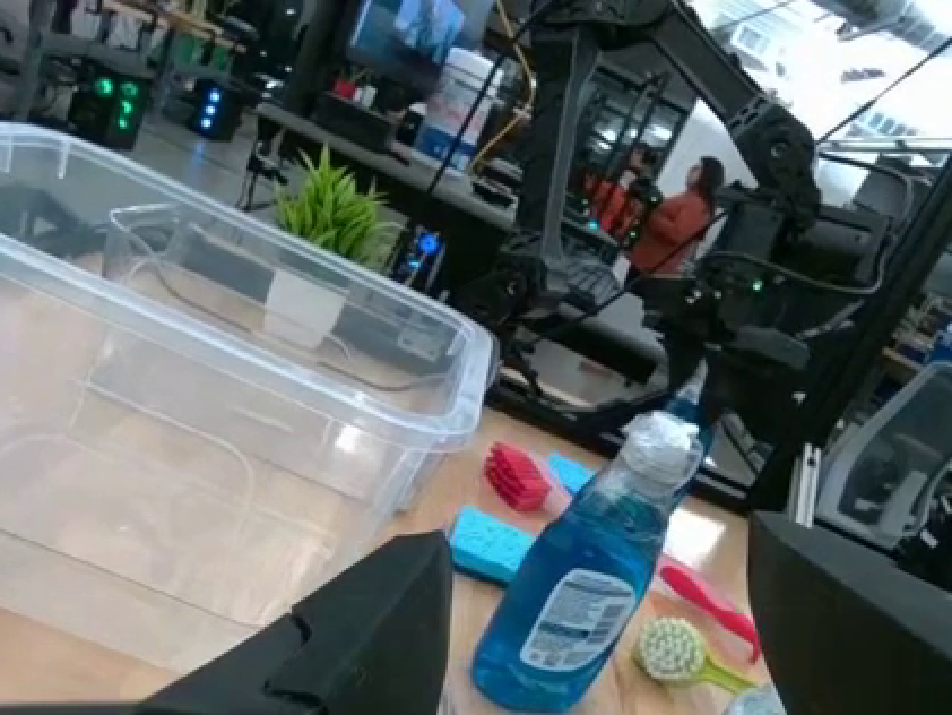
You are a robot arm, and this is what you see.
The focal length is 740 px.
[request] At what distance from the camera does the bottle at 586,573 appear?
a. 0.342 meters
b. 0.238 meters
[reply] a
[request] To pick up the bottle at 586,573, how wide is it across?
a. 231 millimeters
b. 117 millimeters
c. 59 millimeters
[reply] c
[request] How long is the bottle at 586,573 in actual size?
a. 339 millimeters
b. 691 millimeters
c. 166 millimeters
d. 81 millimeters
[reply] c
